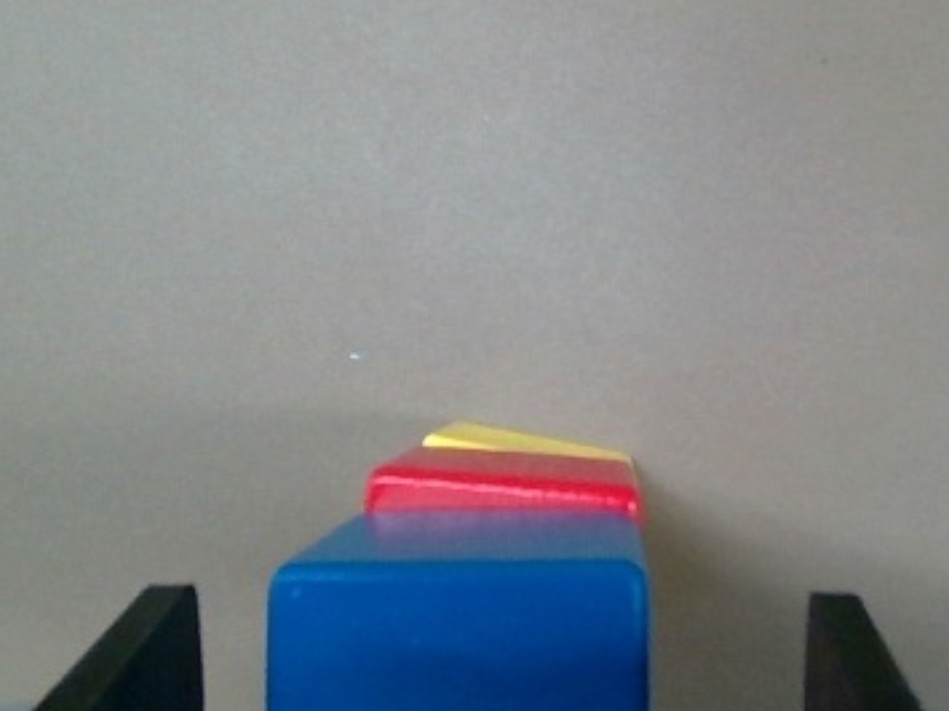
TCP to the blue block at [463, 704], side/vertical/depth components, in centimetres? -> To touch the blue block at [463, 704], the robot must shift its gripper 0.6 centimetres left, 0.2 centimetres down and 2.1 centimetres back.
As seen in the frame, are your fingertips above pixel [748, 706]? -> Yes.
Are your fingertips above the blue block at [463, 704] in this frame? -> Yes.
